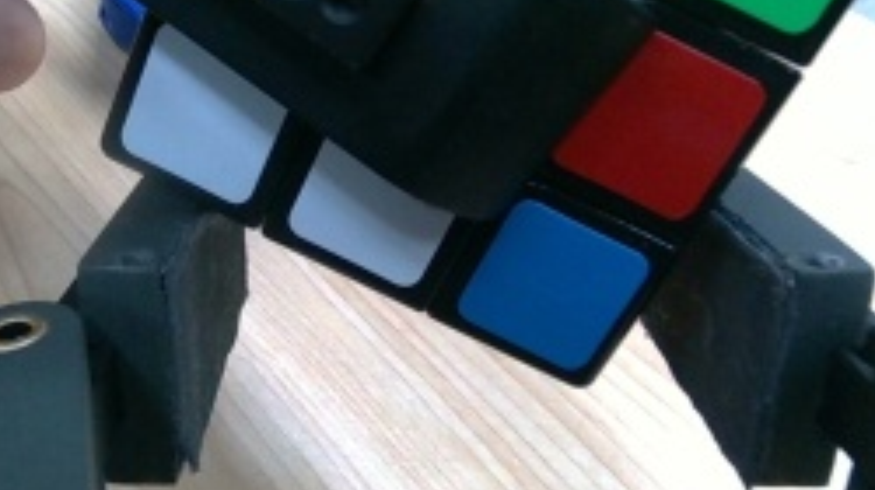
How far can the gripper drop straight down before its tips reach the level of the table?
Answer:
Approx. 0.079 m
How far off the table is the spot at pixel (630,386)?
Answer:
Approx. 0.000 m
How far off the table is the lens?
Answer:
Approx. 0.151 m
